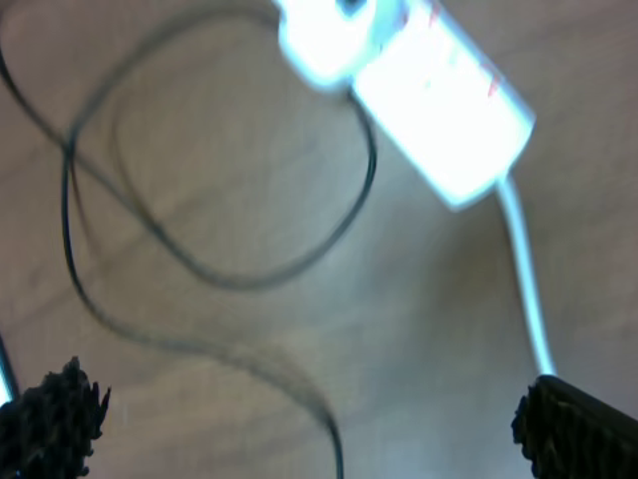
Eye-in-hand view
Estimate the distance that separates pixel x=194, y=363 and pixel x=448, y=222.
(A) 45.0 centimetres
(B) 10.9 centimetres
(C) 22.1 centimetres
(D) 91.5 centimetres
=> C
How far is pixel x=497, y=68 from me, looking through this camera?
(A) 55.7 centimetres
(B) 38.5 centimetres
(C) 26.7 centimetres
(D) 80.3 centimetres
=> C
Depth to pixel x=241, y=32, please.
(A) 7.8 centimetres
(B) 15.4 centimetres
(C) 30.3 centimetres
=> C
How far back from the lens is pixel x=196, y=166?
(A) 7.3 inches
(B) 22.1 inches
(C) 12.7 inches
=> C
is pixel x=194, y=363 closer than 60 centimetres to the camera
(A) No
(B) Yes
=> B
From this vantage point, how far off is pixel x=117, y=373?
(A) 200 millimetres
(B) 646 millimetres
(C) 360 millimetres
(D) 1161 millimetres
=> C
